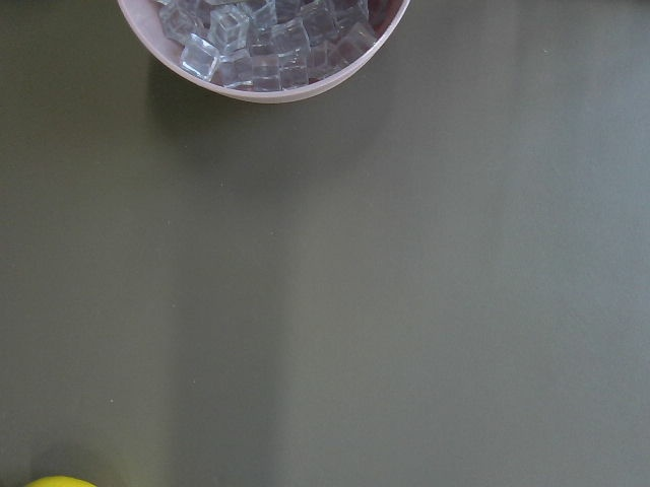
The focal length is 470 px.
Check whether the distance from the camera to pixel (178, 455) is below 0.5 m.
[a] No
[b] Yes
[b] Yes
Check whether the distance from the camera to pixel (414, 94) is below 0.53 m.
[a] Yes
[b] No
[a] Yes
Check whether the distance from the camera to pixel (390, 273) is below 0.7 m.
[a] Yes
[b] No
[a] Yes
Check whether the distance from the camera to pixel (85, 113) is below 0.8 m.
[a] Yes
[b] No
[a] Yes
